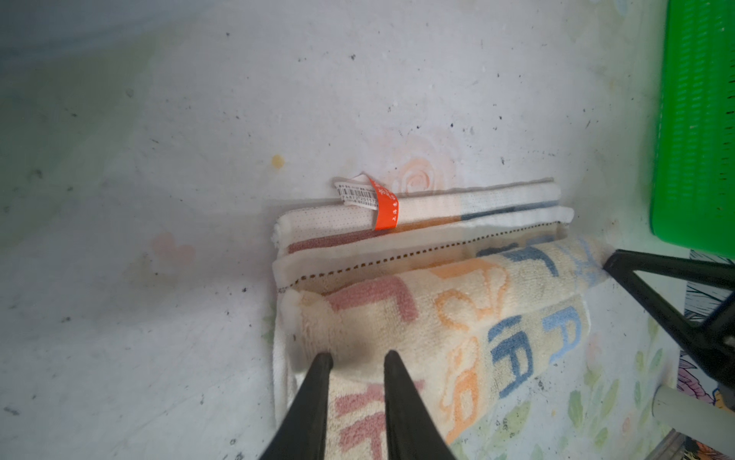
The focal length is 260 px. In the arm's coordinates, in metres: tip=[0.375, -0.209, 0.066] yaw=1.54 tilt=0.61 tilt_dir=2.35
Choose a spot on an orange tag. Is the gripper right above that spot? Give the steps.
Orange tag: pixel (386, 221)
Where the gripper would land: (346, 358)
Gap right in the picture ~ 0.040 m
Gap up in the picture ~ 0.048 m
Picture right, in the arm's axes = (cos(yaw), sin(yaw)) = (cos(1.54), sin(1.54)) = (0.031, 1.000)
Picture up, in the arm's axes = (-sin(yaw), cos(yaw)) = (-1.000, 0.031)
Move = gap right * picture right + gap up * picture up = 0.040 * (0.031, 1.000) + 0.048 * (-1.000, 0.031) = (-0.047, 0.041) m
Goal = tip + move = (0.375, -0.209) + (-0.047, 0.041) = (0.328, -0.168) m
Length of the move = sqrt((-0.047)**2 + 0.041**2) = 0.062 m
Lined up (within 0.02 m)? 0.062 >= 0.02, so no
